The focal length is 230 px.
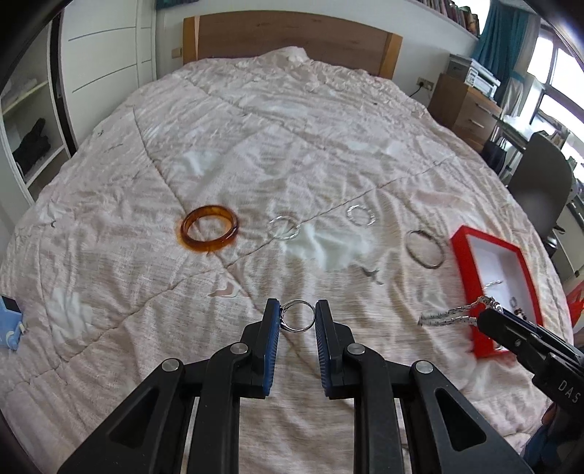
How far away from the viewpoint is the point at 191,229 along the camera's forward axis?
26.4 centimetres

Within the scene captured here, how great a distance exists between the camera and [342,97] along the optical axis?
0.733 metres

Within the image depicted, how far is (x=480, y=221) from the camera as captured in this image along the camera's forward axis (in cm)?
36.8

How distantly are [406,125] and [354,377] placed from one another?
0.887m

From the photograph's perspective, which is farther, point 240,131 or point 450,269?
point 240,131

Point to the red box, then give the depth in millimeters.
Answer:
(461, 263), 274 millimeters

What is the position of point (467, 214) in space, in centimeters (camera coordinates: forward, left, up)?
(37.2, -36.1, 7.2)

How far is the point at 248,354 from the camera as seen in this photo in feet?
0.250

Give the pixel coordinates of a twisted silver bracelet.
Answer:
(285, 228)

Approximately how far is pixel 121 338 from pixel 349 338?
0.735 ft

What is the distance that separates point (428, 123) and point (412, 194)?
0.738 metres

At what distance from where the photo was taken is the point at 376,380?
0.199ft

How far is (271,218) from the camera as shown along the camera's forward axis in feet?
0.944

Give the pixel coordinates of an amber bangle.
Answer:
(210, 233)

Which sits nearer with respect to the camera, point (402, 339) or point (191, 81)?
point (402, 339)

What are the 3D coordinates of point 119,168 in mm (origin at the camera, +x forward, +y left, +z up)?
(340, 369, 166)

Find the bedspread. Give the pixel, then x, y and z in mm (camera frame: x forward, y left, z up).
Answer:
[256, 153], at (375, 73, 171)

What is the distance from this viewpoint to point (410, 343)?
0.678 ft

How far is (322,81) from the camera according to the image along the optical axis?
851 millimetres

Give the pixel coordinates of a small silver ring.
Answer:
(298, 316)

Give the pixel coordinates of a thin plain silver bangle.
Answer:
[425, 250]

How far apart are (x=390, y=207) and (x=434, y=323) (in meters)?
0.189

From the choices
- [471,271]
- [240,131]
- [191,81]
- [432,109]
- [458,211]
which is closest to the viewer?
[471,271]
